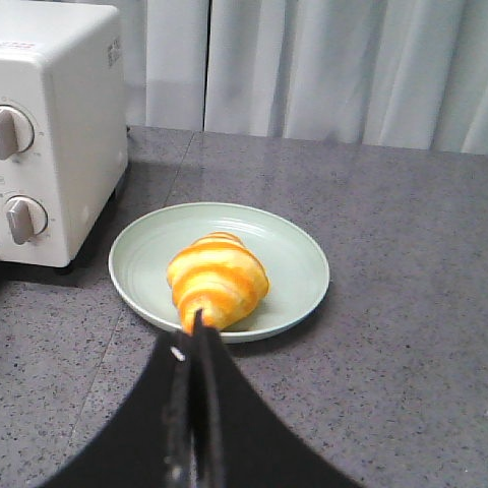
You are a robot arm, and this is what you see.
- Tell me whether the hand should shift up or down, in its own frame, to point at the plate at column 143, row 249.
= down
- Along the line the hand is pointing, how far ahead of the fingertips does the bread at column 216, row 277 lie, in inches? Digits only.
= 9.6
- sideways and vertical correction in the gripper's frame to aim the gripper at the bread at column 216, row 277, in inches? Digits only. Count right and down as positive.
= (0.9, 3.7)
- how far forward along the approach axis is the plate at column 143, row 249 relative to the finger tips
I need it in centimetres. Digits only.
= 35.1
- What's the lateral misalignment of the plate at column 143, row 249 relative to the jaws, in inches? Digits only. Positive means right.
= -1.6
